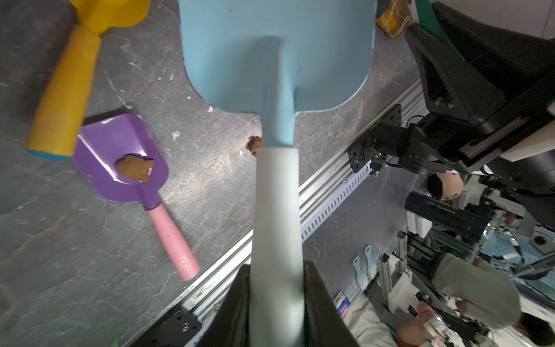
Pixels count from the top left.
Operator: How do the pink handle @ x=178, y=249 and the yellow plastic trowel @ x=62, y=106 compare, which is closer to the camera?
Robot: yellow plastic trowel
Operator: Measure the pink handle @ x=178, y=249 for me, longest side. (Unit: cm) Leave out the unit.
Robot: 9.6
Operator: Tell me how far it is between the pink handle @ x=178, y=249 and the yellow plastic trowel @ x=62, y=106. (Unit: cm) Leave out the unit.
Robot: 17.0
